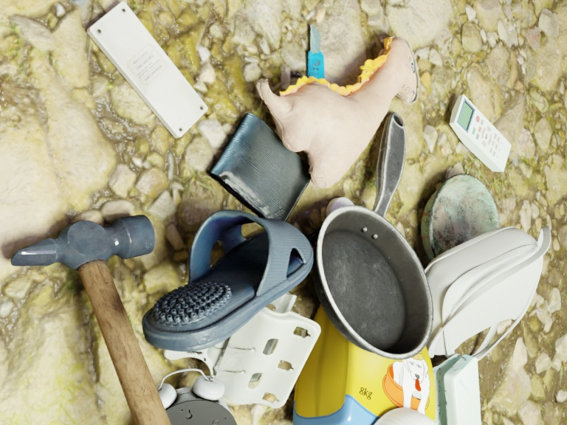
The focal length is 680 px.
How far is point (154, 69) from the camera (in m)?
0.69
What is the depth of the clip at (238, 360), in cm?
70.7
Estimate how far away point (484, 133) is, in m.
1.01
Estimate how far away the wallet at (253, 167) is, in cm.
77.0
